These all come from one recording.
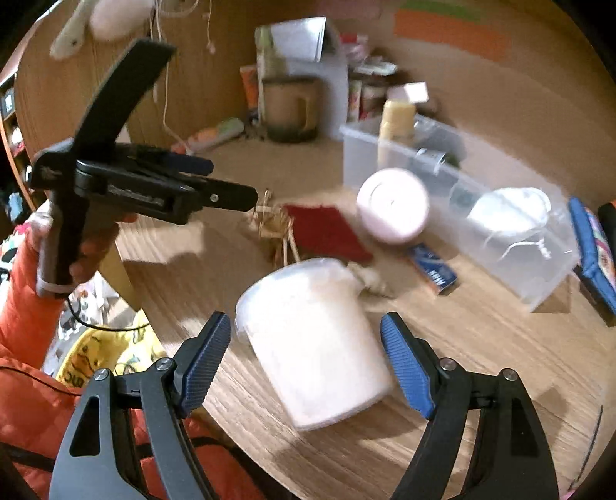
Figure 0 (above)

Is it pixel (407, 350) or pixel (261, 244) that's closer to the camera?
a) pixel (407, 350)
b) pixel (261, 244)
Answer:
a)
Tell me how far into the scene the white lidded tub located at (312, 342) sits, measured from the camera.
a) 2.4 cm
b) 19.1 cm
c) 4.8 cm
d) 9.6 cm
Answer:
d)
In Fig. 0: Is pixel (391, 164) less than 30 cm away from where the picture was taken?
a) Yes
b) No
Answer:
a)
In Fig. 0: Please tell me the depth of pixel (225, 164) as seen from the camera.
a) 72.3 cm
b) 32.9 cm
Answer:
b)
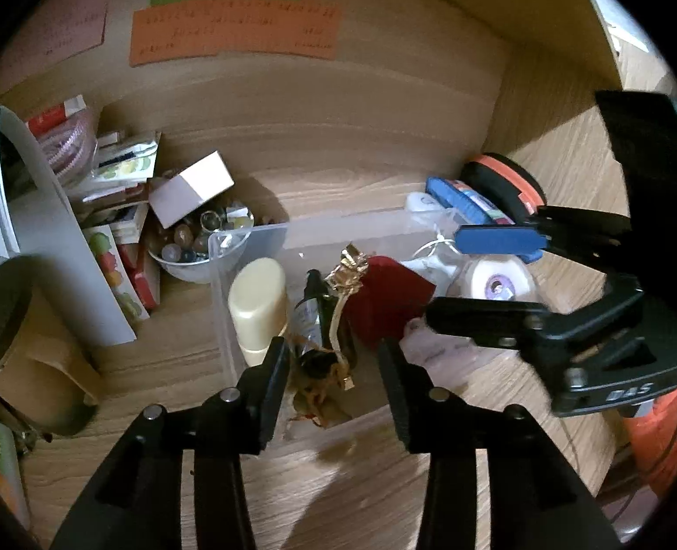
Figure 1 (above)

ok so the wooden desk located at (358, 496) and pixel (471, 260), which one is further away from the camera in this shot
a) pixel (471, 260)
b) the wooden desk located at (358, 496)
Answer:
a)
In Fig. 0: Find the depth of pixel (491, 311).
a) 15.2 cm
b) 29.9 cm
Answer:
a)
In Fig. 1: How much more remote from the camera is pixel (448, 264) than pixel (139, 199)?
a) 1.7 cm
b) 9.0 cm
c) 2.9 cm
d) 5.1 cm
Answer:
b)
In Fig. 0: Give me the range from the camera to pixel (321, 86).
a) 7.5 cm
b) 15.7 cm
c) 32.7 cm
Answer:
c)
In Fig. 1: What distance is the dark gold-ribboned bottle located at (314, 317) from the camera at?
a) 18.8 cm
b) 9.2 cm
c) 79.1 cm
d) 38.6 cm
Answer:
a)
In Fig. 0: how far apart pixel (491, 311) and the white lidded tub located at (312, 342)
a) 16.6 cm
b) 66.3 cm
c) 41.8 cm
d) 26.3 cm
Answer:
a)
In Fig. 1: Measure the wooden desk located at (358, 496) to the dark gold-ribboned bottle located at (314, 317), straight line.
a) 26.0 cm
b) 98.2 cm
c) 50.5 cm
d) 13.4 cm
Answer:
d)
